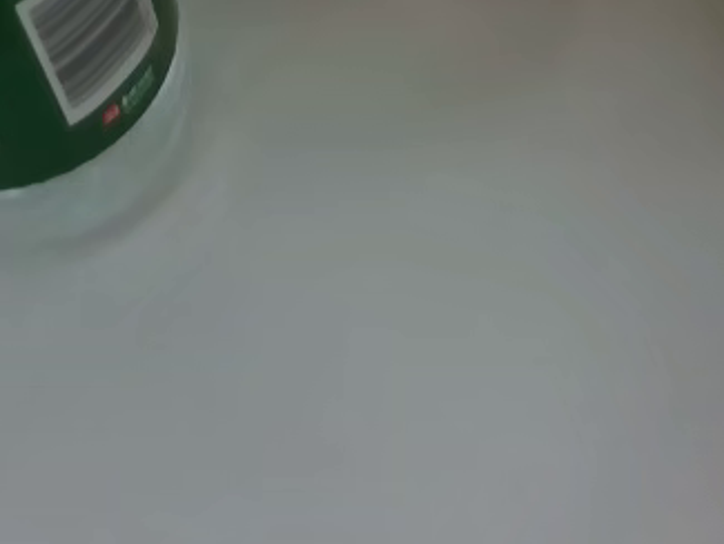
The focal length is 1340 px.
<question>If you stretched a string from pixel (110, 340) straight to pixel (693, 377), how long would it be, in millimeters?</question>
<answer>I'd say 94 millimeters.</answer>
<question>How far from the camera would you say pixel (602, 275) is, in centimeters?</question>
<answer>About 22.5 centimeters.</answer>
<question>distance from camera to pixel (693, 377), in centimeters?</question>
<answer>It's about 21.8 centimeters away.</answer>
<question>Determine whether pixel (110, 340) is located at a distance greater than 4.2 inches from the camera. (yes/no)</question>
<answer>yes</answer>
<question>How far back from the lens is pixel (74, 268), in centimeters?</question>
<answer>Around 22.6 centimeters.</answer>
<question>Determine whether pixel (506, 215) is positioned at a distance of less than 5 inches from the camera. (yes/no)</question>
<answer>no</answer>
